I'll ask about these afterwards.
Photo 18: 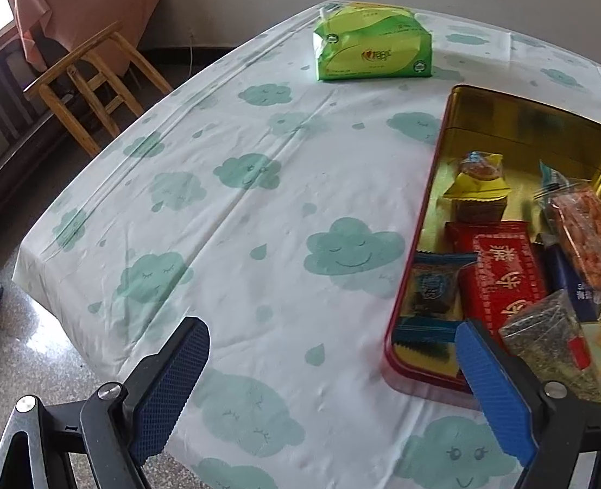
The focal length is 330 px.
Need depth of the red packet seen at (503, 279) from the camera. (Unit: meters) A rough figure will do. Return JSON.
{"estimate_m": 0.17}
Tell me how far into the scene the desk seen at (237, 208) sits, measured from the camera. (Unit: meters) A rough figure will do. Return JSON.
{"estimate_m": 0.26}
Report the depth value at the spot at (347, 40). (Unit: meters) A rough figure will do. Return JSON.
{"estimate_m": 0.32}
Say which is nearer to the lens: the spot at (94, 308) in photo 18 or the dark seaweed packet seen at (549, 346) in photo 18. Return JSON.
{"estimate": "dark seaweed packet seen at (549, 346) in photo 18"}
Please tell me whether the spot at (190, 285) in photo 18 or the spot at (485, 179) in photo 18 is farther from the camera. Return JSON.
{"estimate": "spot at (190, 285) in photo 18"}
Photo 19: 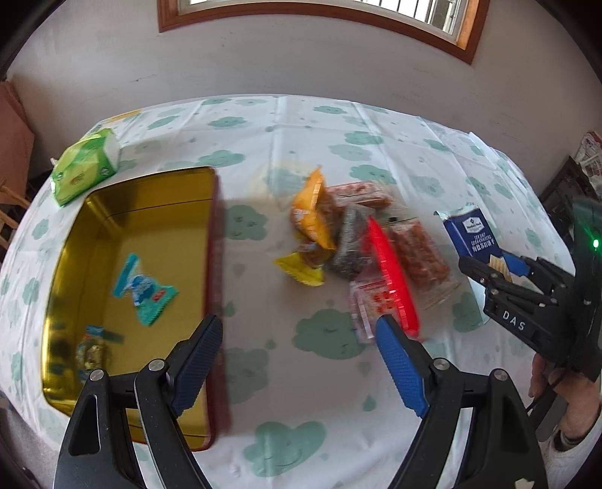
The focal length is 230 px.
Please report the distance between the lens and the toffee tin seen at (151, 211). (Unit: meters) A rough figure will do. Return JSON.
{"estimate_m": 0.23}
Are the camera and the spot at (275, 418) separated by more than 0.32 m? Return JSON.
{"estimate": false}
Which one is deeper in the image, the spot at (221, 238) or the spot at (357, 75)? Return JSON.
{"estimate": "spot at (357, 75)"}
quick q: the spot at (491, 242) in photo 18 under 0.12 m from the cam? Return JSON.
{"estimate": false}
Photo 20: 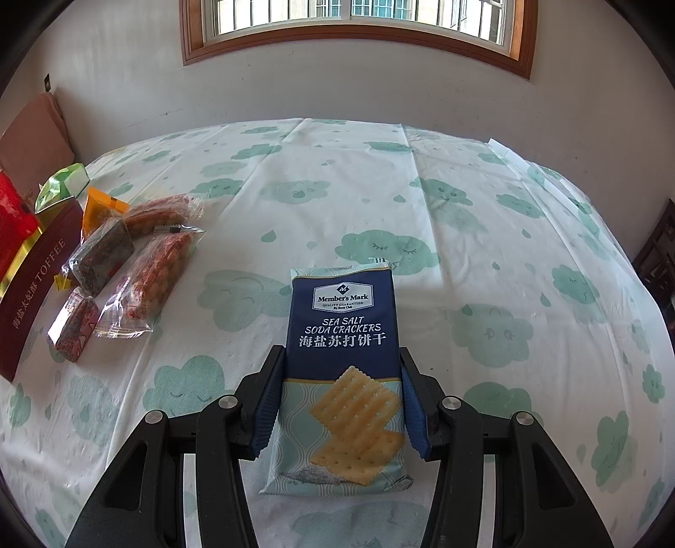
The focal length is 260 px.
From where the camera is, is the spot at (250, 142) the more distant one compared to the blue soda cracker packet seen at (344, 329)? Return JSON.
{"estimate": true}
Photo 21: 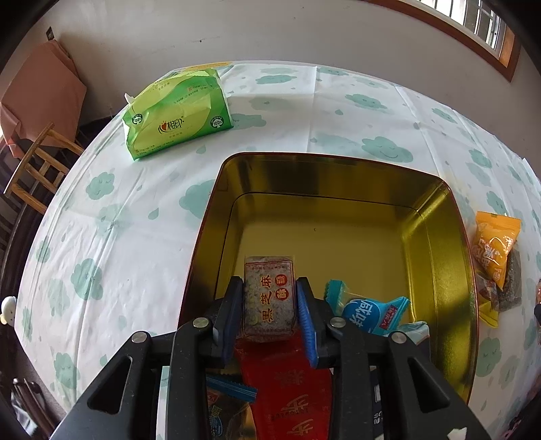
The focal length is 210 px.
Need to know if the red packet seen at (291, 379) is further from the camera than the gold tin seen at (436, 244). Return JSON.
{"estimate": false}
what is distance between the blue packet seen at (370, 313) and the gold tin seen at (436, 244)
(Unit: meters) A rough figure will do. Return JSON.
{"estimate_m": 0.10}
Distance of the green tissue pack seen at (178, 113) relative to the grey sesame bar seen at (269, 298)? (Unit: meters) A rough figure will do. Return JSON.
{"estimate_m": 0.21}
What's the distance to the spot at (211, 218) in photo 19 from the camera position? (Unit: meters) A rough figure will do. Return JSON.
{"estimate_m": 0.17}
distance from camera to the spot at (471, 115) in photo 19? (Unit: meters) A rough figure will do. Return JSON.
{"estimate_m": 0.89}
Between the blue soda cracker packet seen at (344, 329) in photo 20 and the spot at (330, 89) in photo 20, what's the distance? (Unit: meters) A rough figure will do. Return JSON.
{"estimate_m": 1.09}
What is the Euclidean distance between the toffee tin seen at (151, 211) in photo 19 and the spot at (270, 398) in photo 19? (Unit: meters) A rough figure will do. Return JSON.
{"estimate_m": 0.24}
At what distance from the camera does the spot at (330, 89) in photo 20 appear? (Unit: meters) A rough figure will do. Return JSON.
{"estimate_m": 0.84}
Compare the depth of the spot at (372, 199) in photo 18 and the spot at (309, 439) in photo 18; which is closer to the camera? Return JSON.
{"estimate": "spot at (309, 439) in photo 18"}
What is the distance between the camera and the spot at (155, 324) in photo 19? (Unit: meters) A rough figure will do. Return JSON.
{"estimate_m": 0.17}
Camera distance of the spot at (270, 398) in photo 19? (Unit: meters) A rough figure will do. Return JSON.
{"estimate_m": 0.15}
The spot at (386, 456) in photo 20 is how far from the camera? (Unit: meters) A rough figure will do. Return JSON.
{"estimate_m": 0.08}
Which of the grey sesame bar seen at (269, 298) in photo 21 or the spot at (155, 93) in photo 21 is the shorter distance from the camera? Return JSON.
{"estimate": "grey sesame bar seen at (269, 298) in photo 21"}
